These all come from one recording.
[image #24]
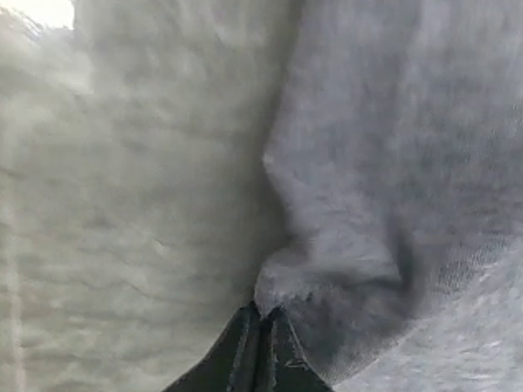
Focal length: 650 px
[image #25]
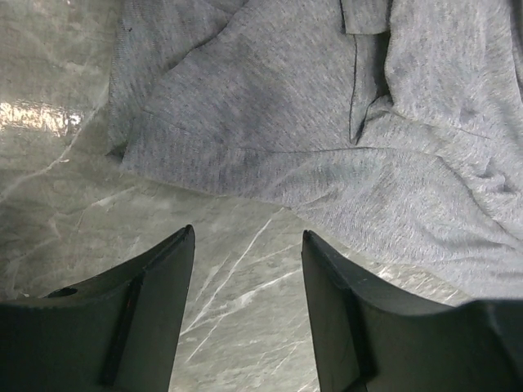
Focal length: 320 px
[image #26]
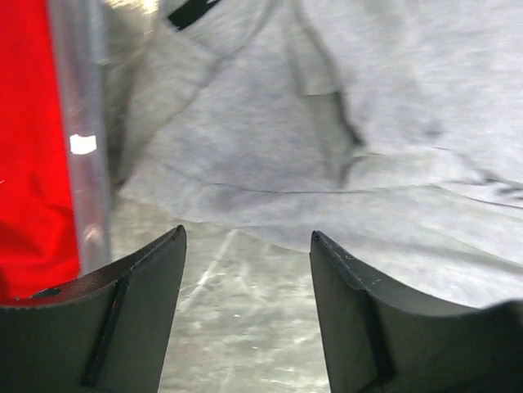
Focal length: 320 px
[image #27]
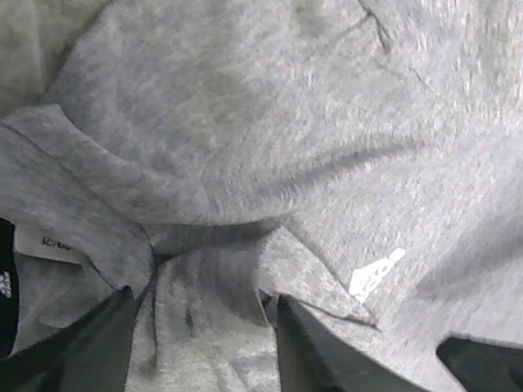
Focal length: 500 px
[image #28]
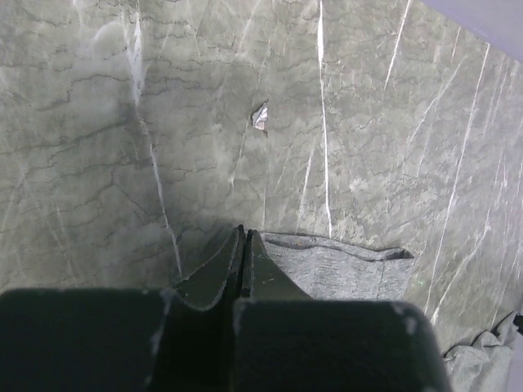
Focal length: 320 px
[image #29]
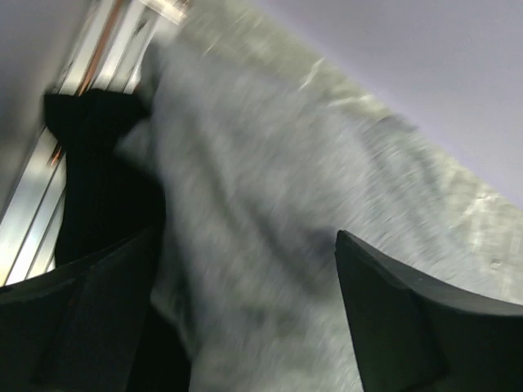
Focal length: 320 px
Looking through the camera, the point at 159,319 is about 0.148 m away.
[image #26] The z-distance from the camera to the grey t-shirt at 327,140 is 0.222 m.
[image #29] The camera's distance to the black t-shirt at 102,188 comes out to 0.143 m.
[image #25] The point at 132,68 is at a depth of 0.142 m.
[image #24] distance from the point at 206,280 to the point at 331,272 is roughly 0.029 m
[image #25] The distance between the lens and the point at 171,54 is 0.145 m.
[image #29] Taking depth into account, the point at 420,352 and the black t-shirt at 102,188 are 0.134 m apart.
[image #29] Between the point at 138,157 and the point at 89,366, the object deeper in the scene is the point at 138,157.
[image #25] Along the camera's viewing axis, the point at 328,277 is 0.094 m out.
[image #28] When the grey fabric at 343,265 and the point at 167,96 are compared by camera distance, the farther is the grey fabric at 343,265.
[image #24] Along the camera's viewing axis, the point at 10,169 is 0.127 m out.
